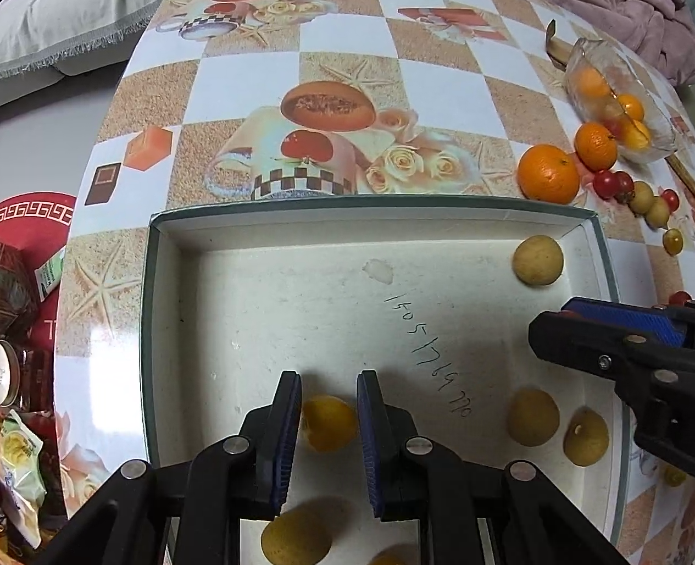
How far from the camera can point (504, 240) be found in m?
0.162

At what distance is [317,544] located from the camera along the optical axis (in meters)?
0.096

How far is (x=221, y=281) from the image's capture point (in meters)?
0.138

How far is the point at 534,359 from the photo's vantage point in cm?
14.8

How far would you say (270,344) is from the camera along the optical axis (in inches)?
5.27

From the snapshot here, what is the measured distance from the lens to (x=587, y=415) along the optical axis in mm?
133

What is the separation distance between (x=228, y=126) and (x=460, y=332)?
15.8 centimetres

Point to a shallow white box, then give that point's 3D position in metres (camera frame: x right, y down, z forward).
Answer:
(437, 209), at (0.036, -0.030, 0.132)

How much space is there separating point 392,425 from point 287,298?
0.234ft

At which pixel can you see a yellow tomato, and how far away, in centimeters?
(328, 421), 11.5 centimeters

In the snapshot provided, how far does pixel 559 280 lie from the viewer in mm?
162

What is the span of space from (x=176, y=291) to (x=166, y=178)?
0.208 feet

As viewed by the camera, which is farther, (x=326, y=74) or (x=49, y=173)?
(x=49, y=173)

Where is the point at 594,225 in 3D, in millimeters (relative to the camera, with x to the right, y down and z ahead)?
(130, -31, 142)

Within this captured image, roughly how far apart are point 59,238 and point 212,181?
337mm

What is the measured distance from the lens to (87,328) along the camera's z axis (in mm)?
126

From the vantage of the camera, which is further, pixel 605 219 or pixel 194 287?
pixel 605 219

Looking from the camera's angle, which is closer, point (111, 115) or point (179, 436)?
point (179, 436)

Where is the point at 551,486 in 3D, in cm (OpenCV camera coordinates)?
(4.8, 4.6, 5.7)
